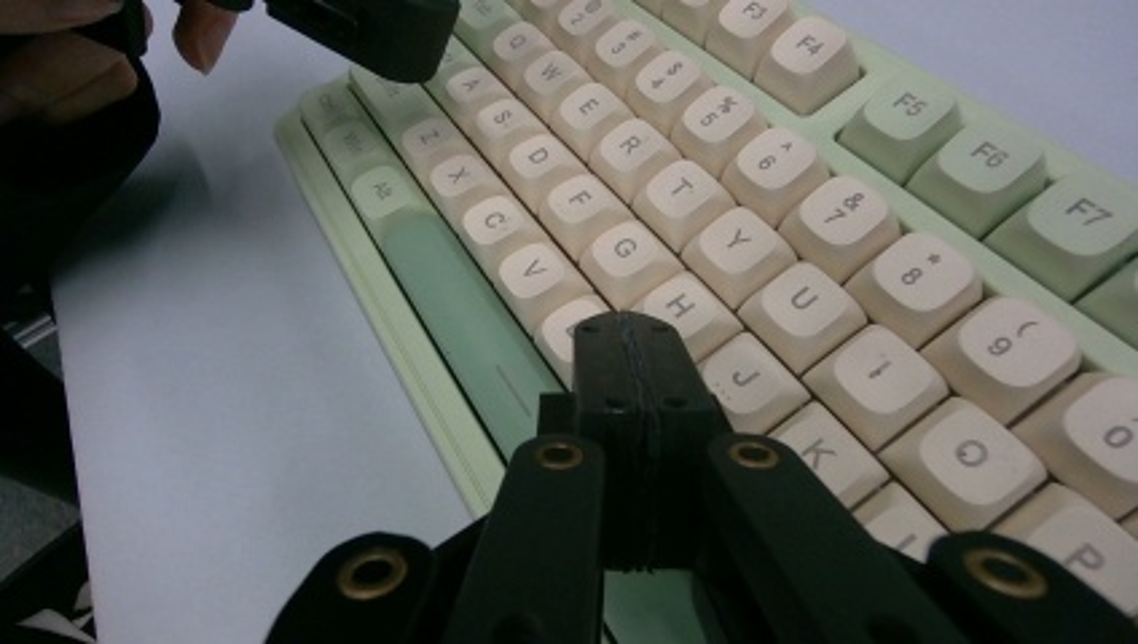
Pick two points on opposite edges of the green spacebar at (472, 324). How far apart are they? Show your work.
True size ≈ 1.7 cm
Opposite edges: (438, 346), (502, 306)
Apparent size = √((502 - 438)² + (346 - 306)²) = 75 px
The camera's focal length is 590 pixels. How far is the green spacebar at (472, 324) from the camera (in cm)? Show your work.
Depth = focal length · true size / apparent size = 590 · 1.7 / 75 = 13.4 cm
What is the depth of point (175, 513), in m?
0.152
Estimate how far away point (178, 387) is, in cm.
17.3
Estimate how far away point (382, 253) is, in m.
0.150
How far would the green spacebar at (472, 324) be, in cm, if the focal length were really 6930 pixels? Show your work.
Depth = focal length · true size / apparent size = 6930 · 1.7 / 75 = 157.1 cm
